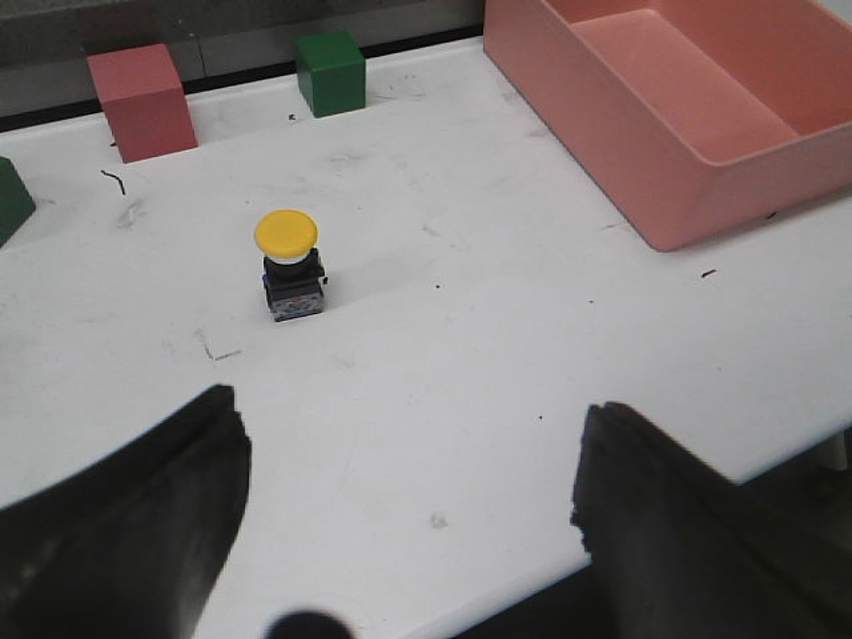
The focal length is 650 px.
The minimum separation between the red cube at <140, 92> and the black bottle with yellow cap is 6.3 in.
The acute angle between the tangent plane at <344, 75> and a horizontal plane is 90°.
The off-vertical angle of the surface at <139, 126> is 1°.
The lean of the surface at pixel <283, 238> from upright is 82°.
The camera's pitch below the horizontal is 55°.
